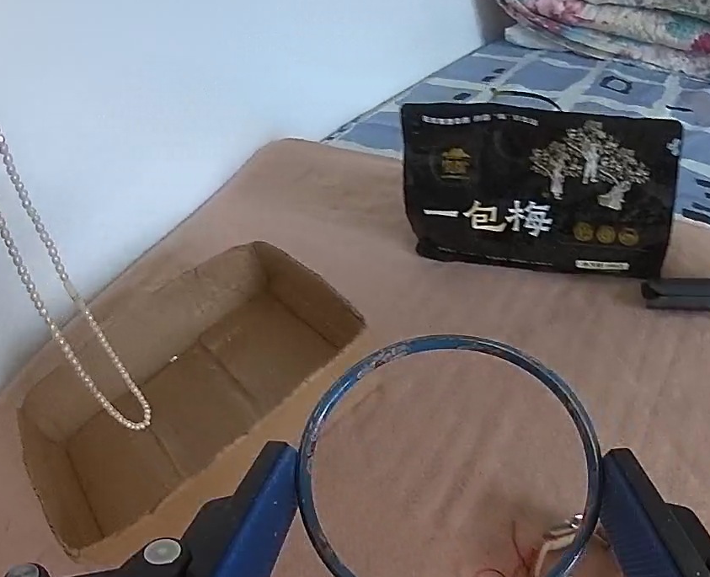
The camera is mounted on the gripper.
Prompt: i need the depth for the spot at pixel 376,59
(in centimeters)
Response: Roughly 82.7 cm.

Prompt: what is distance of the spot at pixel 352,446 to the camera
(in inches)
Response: Around 13.6 in.

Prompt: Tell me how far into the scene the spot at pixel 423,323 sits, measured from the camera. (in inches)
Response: Close to 16.6 in.

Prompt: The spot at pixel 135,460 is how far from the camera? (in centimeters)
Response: Looks like 36.1 cm.

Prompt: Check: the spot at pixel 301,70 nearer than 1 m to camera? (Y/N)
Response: Y.

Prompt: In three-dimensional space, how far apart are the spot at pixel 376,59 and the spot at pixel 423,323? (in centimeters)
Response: 58.4 cm or so.

